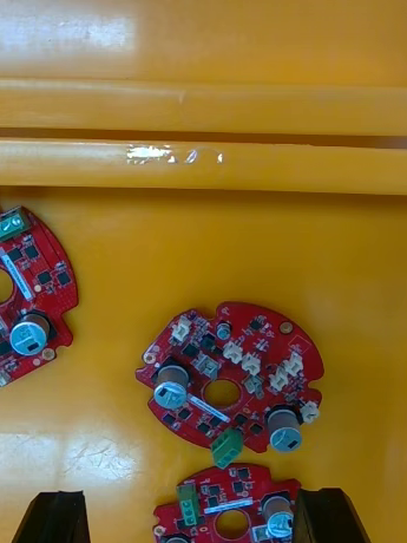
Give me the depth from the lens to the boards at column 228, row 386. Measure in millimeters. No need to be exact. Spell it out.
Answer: Two hundred forty-one millimetres.
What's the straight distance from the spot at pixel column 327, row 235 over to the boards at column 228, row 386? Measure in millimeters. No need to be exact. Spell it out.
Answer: Ninety-two millimetres.
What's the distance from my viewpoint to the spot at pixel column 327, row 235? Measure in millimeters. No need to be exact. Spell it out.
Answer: Two hundred twenty-seven millimetres.
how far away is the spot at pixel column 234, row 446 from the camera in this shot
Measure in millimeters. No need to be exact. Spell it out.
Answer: Two hundred forty-three millimetres.
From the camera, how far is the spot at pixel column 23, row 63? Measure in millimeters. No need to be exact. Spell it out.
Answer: One hundred ninety-eight millimetres.
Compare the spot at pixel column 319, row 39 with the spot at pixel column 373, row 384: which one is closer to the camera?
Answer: The spot at pixel column 319, row 39.
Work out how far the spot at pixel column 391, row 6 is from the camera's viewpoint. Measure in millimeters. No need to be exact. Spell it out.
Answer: Two hundred two millimetres.
